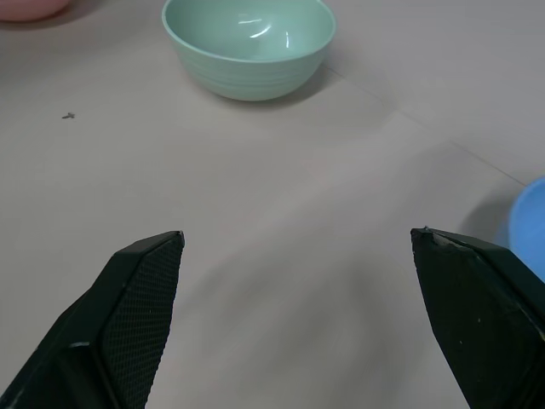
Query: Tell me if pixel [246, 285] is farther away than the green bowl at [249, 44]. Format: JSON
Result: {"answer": false}
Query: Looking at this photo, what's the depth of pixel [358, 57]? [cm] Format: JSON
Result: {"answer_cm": 33.6}
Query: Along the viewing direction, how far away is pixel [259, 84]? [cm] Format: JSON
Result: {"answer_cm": 23.8}
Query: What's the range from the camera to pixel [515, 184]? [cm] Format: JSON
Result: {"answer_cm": 25.5}
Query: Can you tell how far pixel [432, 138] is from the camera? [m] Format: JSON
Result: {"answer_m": 0.278}
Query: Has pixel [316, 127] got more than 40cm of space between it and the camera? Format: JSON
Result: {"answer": false}
